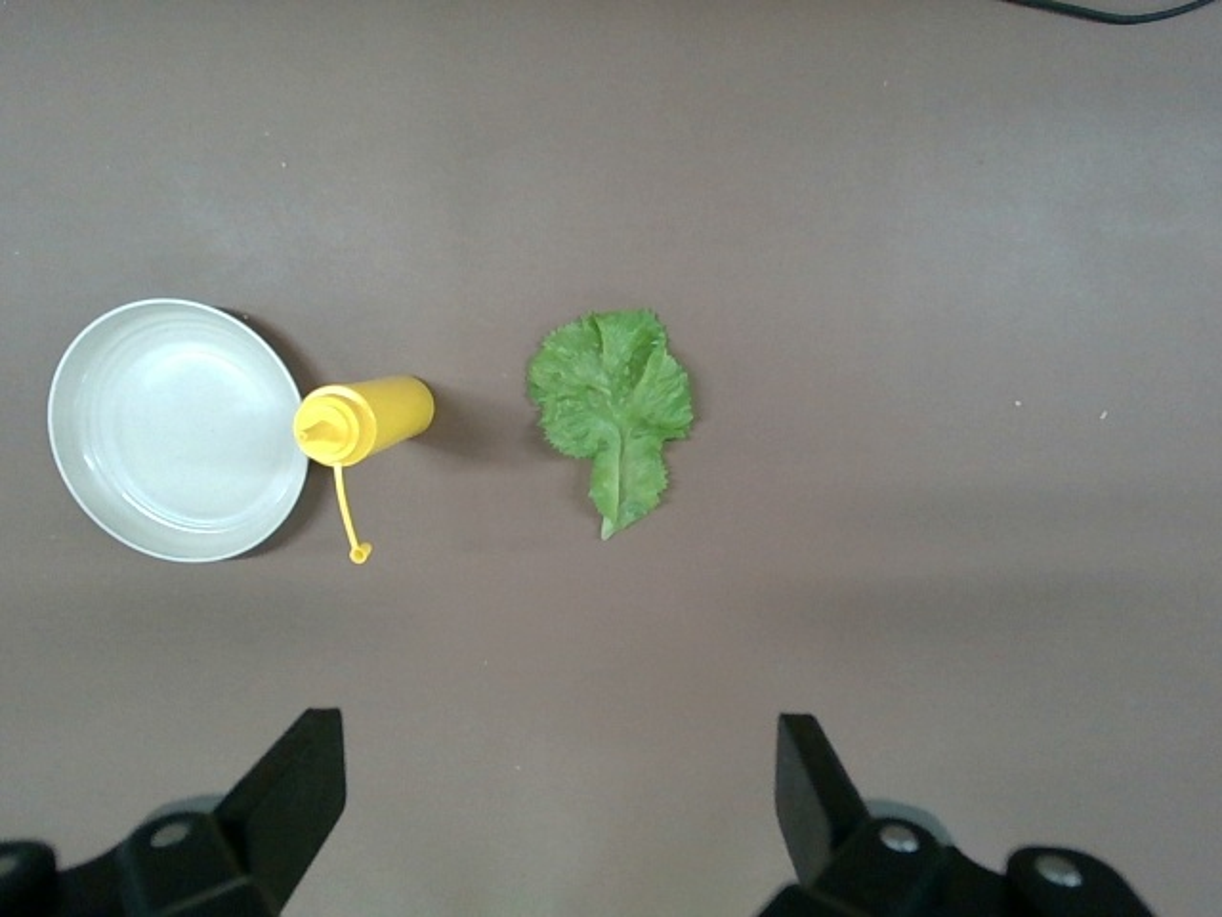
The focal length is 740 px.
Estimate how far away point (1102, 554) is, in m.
0.564
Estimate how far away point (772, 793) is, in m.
0.609
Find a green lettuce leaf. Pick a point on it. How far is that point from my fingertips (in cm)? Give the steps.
Where the fingertips would meet: pixel (567, 730), depth ≈ 16.4 cm
Green lettuce leaf: pixel (611, 402), depth ≈ 54.1 cm
Forward = object depth - fingertip depth = 54.1 - 16.4 = 37.7 cm
Right of the fingertips ≈ 0.8 cm
Down from the fingertips ≈ -10.3 cm
Distance = √(forward² + right² + down²) = √(37.7² + 0.8² + (-10.3)²) = 39.1 cm
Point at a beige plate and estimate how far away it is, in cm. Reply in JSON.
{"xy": [174, 430], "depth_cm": 56.8}
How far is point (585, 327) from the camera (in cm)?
54.4
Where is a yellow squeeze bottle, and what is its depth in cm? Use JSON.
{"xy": [367, 419], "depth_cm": 42.9}
